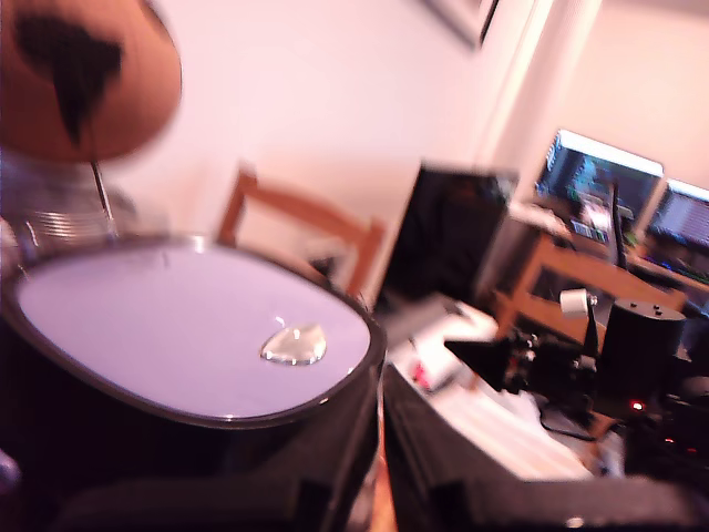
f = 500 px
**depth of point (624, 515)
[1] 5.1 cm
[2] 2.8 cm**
[1] 5.1 cm

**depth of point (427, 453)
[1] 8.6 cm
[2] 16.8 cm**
[1] 8.6 cm

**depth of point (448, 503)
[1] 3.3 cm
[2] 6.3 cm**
[2] 6.3 cm

